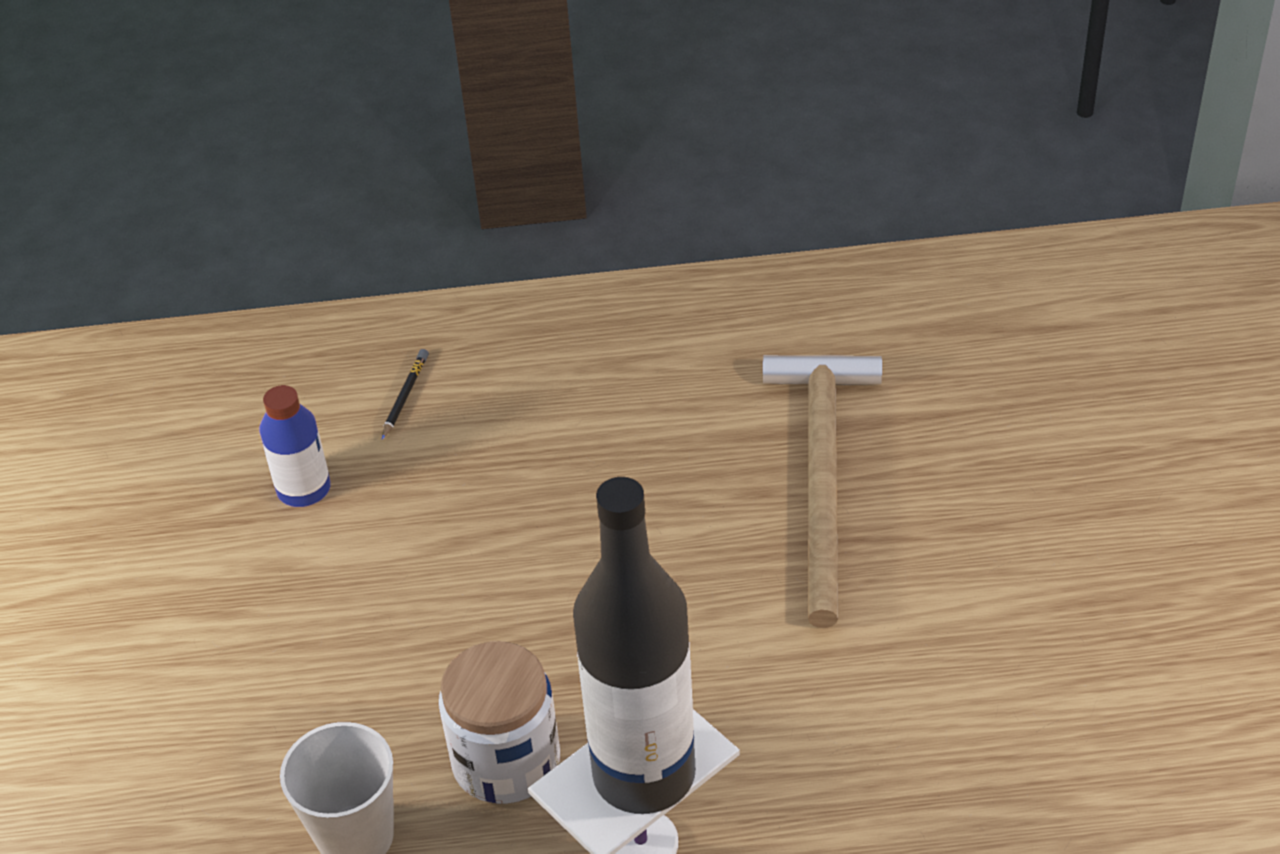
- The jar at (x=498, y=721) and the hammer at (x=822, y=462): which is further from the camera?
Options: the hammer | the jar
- the hammer
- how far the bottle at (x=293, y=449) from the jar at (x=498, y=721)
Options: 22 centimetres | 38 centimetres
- 38 centimetres
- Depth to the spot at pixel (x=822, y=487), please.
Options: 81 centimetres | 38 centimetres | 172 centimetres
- 172 centimetres
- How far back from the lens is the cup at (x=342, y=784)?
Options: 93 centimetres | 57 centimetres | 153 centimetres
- 153 centimetres
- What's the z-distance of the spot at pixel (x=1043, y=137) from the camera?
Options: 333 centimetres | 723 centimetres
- 333 centimetres
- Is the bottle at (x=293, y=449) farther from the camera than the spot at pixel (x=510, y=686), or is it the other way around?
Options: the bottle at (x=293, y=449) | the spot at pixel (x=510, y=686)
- the bottle at (x=293, y=449)
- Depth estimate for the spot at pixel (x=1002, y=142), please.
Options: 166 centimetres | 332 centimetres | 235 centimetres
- 332 centimetres
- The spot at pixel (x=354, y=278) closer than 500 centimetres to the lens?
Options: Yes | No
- Yes
